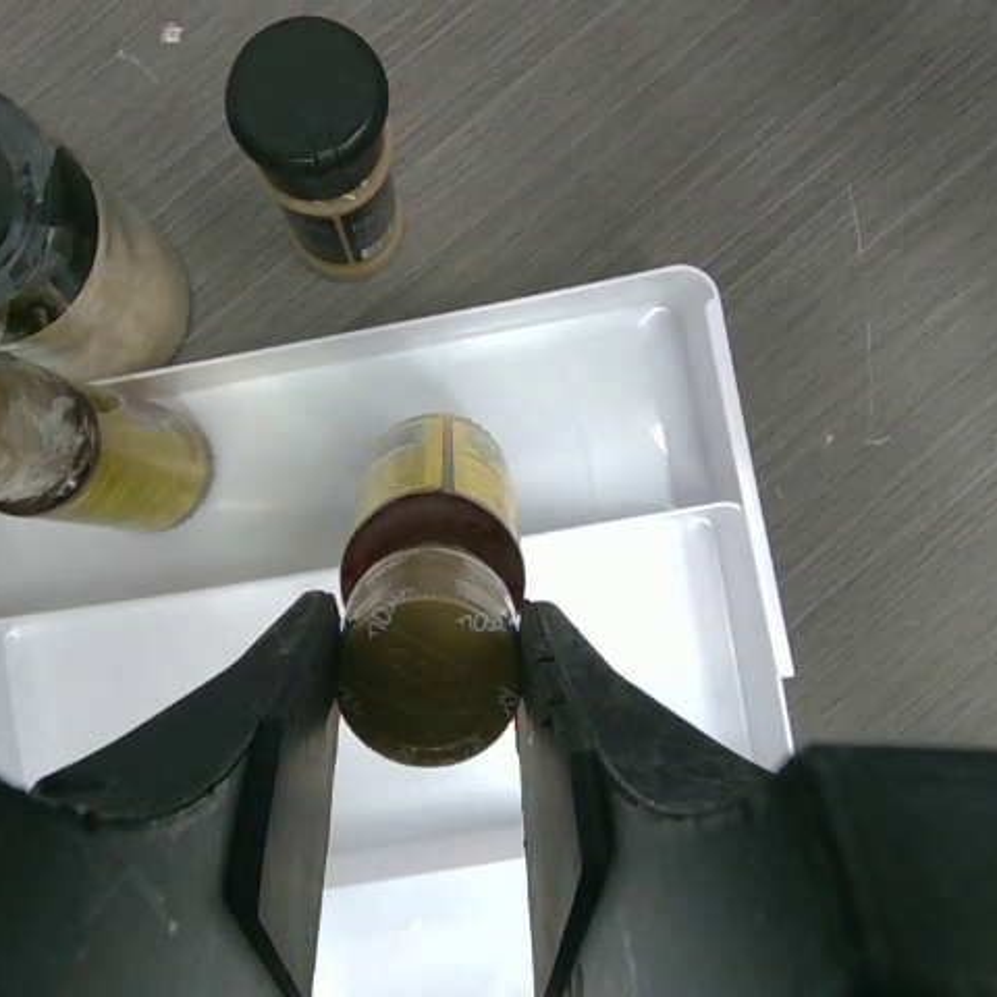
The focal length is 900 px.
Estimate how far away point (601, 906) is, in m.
0.07
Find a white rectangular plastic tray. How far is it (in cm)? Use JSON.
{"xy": [79, 622], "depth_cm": 31.9}
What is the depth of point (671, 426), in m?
0.32
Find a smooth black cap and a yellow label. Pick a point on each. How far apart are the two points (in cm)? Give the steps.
Smooth black cap: pixel (306, 92), depth ≈ 22.2 cm
Yellow label: pixel (148, 482), depth ≈ 25.8 cm
Difference in the image plane ≈ 10.9 cm
Depth difference = 25.8 - 22.2 = 3.6 cm
Total distance = √(difference in the image plane² + depth difference²) = √(10.9² + 3.6²) = 11.5 cm
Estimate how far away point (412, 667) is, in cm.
13.3
